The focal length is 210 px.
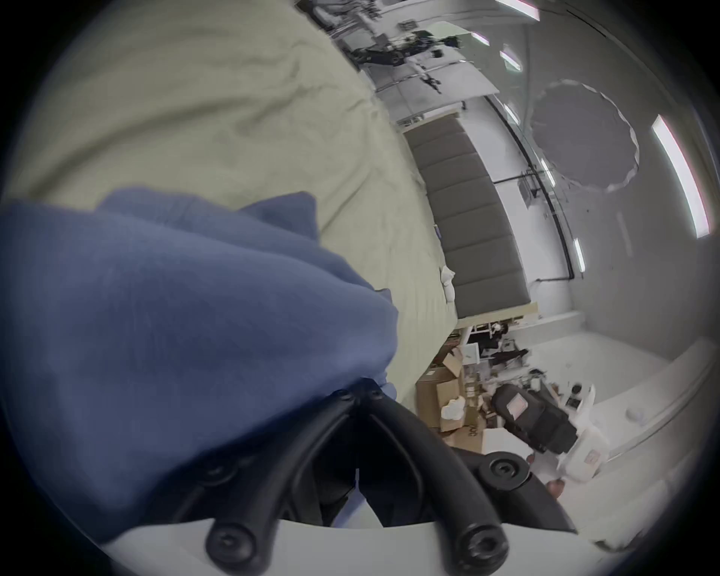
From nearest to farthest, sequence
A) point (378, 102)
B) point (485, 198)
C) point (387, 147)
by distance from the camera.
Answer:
point (387, 147) → point (378, 102) → point (485, 198)

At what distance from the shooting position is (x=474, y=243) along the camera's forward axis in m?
0.877

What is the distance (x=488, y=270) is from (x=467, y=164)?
0.553m

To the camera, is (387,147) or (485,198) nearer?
(387,147)

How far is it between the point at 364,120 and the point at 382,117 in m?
0.360

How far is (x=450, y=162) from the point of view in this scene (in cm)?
92.0

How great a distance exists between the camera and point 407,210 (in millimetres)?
487

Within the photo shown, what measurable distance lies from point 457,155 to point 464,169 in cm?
9.3

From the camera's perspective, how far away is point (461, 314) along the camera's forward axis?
35.65 inches

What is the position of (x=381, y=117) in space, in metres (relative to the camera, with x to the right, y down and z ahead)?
(0.076, -0.613, 0.597)

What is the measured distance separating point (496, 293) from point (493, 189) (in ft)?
1.631

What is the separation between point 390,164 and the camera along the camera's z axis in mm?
463

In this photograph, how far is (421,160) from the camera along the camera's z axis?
100.0cm

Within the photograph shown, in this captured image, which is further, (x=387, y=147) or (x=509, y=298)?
(x=509, y=298)

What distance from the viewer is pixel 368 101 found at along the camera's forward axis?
1.643 feet

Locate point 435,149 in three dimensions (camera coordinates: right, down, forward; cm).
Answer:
(41.4, -77.0, 95.9)

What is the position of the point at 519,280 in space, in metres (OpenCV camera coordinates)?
(0.706, -0.037, 0.776)

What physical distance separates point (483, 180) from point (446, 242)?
38.3 cm

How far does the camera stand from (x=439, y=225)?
0.959 meters

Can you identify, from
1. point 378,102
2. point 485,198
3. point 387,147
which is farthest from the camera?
point 485,198

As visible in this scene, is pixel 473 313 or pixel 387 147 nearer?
pixel 387 147

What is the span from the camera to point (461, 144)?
0.886 metres

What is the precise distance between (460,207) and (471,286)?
38.4 centimetres
